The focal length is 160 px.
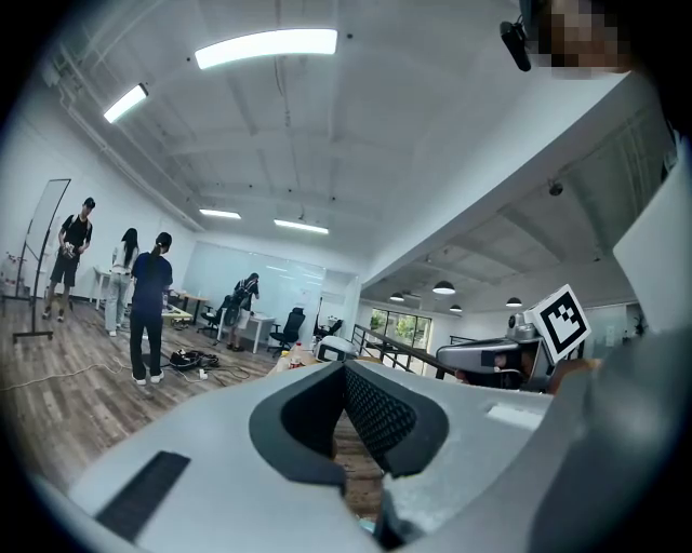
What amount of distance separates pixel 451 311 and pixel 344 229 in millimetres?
6538

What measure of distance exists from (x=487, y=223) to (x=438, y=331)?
5.718 meters

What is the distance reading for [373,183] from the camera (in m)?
2.967

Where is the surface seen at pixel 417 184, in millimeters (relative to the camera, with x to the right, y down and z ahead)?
(1051, -1392, 2087)

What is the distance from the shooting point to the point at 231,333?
289.6cm

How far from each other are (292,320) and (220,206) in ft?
13.640

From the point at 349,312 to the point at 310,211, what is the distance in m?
3.071

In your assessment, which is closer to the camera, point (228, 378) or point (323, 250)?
point (228, 378)

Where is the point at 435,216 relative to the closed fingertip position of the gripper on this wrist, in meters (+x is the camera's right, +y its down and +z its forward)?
(0.926, -0.709, 1.420)

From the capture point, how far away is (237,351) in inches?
111.02

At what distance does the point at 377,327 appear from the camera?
6.935 meters

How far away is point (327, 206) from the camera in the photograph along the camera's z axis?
3747 millimetres

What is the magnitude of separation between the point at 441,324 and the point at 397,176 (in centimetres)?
716.7

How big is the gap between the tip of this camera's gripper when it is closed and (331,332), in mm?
5579

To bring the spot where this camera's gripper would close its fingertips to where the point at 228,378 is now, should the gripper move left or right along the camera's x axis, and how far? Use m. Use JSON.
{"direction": "left", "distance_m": 1.633}

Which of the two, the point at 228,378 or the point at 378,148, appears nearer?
the point at 228,378

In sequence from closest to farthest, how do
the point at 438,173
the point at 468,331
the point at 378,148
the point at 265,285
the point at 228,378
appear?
1. the point at 438,173
2. the point at 228,378
3. the point at 378,148
4. the point at 265,285
5. the point at 468,331

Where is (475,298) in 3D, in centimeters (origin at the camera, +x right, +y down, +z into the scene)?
(593.6, 91.7, 635.6)

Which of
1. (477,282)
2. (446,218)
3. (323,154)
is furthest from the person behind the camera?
(477,282)

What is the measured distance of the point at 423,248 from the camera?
1877 mm

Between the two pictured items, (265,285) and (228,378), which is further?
(265,285)

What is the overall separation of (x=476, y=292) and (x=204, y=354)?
366.89 inches

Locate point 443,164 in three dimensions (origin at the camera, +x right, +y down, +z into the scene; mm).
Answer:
(1090, -1278, 1445)

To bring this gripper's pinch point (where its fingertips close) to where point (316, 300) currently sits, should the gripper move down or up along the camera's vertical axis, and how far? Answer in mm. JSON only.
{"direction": "down", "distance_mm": 552}

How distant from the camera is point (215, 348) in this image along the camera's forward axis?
257.5 centimetres

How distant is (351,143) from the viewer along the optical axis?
221.5 cm

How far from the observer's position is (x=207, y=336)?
2.981m
